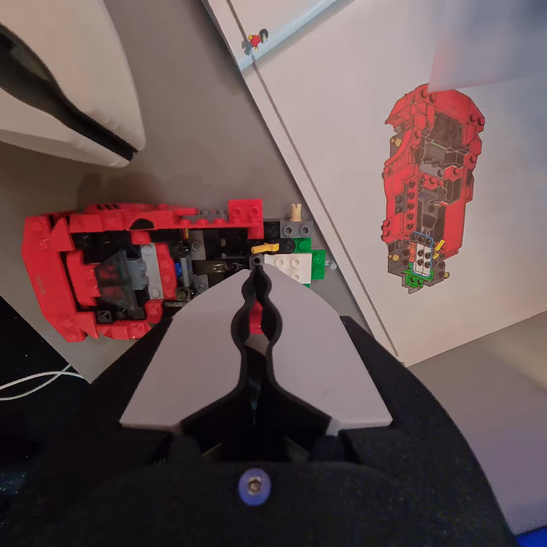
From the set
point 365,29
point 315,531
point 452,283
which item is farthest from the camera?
point 452,283

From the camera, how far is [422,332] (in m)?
0.174

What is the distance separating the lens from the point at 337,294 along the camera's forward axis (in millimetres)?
168

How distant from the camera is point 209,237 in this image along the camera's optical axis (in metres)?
0.146

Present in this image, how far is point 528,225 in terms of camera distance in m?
0.155

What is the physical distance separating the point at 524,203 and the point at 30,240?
0.239 m

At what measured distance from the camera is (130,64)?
0.434ft

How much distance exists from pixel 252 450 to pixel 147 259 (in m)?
0.139

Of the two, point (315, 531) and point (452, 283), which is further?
point (452, 283)

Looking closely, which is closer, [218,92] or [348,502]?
[348,502]

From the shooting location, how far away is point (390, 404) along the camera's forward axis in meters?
0.067

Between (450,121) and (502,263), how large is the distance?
80 mm

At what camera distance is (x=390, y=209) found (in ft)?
0.498

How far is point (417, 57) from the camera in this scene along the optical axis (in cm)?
13.2

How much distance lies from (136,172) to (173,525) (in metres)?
0.150

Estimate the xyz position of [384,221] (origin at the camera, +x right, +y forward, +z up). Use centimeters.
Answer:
(5.8, 15.4, 2.7)

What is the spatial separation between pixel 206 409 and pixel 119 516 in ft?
0.081

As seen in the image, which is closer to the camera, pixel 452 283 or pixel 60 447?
pixel 60 447

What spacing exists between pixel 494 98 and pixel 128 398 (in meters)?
0.187

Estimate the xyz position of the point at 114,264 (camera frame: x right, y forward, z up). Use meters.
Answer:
(-0.077, 0.133, 0.004)

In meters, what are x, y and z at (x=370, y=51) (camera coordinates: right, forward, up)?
(0.041, 0.131, 0.095)

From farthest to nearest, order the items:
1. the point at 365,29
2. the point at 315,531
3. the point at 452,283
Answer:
the point at 452,283
the point at 365,29
the point at 315,531

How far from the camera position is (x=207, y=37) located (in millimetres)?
130
